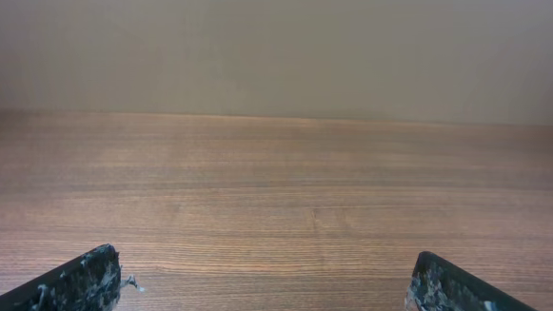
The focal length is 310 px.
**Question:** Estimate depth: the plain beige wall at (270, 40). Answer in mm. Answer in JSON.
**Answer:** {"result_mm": 557}

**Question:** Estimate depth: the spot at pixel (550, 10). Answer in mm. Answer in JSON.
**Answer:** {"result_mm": 544}

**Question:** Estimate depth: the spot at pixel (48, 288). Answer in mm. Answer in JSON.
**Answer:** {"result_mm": 65}

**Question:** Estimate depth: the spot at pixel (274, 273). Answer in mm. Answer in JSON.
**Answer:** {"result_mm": 298}

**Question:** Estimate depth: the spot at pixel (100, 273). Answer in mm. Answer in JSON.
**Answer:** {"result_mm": 83}

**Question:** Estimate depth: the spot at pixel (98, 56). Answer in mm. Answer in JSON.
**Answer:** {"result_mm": 563}

